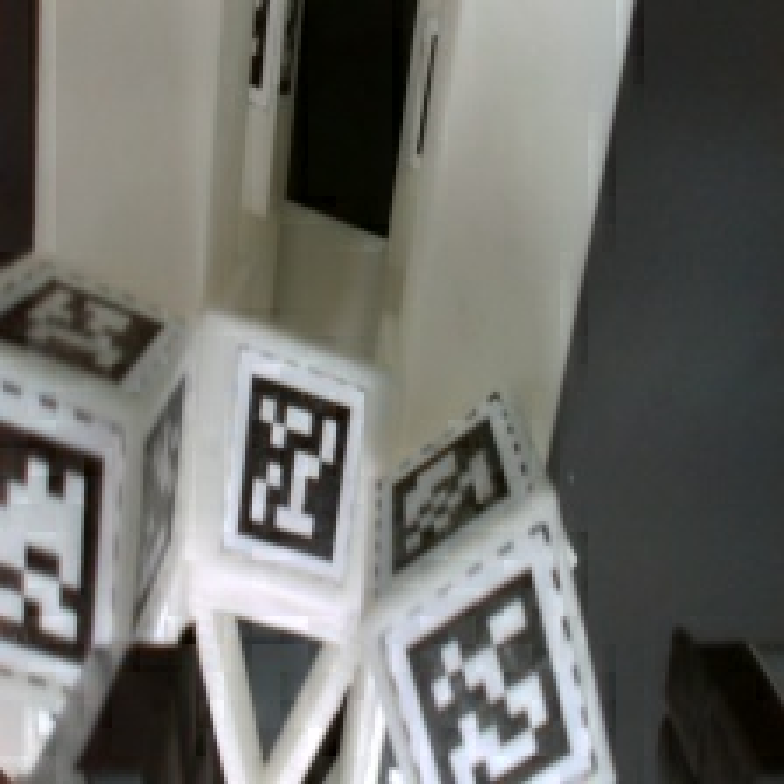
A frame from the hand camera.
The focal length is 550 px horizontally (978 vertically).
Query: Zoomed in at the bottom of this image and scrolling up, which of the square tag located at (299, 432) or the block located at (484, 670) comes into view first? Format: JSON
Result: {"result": "the block"}
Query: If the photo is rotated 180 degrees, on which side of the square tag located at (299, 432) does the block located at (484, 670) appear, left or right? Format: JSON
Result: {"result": "left"}
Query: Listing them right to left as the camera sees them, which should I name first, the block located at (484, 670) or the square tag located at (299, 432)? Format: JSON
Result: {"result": "the block"}
